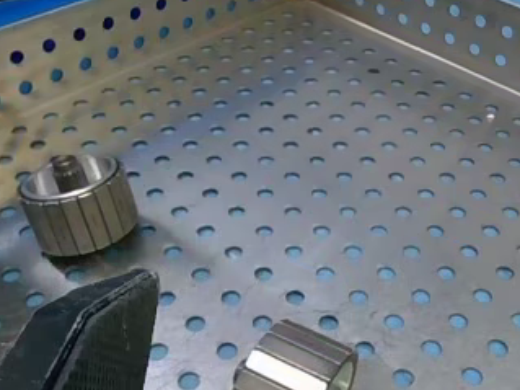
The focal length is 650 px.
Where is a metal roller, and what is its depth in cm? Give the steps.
Pixel: (79, 204)
Endpoints: (30, 222), (128, 182)
Span in pixels = sqrt((128 - 30)**2 + (222 - 182)**2) = 106 px
True span ~ 3.5 cm
Depth = focal length * true span / span in pixels = 650 * 3.5 / 106 = 21.5 cm
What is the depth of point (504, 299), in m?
0.222
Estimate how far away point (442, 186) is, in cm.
26.4
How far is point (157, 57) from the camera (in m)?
0.330
